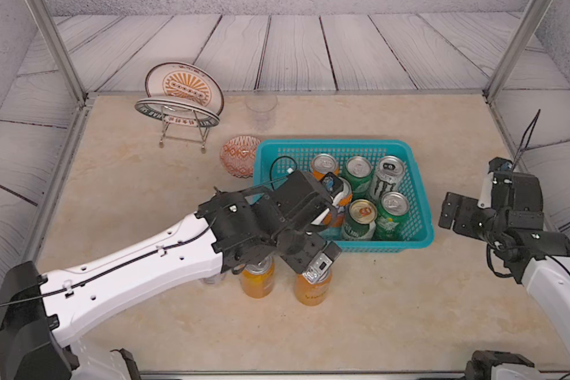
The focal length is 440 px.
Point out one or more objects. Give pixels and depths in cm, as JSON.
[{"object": "upright sunburst plate", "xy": [177, 80], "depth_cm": 105.5}, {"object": "metal wire plate stand", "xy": [194, 125], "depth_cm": 108.7}, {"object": "green rimmed plate", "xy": [169, 109], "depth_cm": 102.6}, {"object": "orange patterned bowl", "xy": [237, 153], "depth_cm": 107.3}, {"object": "clear glass cup", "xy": [263, 105], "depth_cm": 109.1}]
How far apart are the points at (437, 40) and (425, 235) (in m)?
0.546
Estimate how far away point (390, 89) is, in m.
1.266
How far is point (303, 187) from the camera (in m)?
0.537
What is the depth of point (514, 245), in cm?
59.0
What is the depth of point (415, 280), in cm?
88.9
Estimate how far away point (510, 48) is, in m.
1.142
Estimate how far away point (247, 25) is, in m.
1.102
